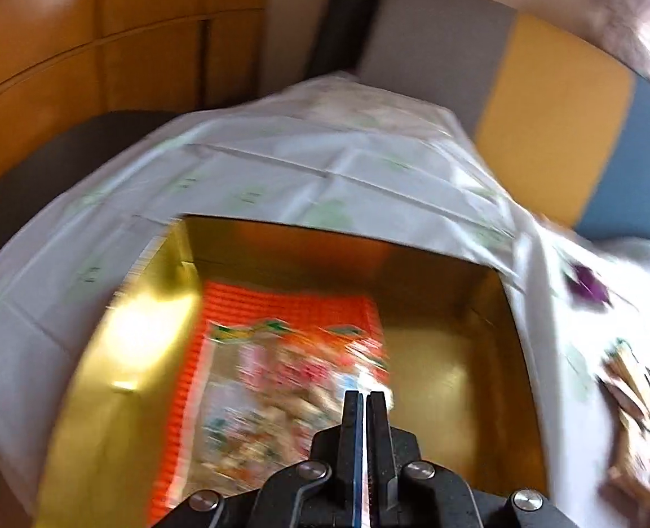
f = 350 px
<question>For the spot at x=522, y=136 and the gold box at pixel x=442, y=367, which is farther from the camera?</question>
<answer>spot at x=522, y=136</answer>
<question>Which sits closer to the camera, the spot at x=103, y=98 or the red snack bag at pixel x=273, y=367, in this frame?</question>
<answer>red snack bag at pixel x=273, y=367</answer>
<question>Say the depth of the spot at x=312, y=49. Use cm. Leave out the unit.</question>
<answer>99.7</answer>
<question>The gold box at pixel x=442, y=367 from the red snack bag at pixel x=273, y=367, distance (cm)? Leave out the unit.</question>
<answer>12.8</answer>
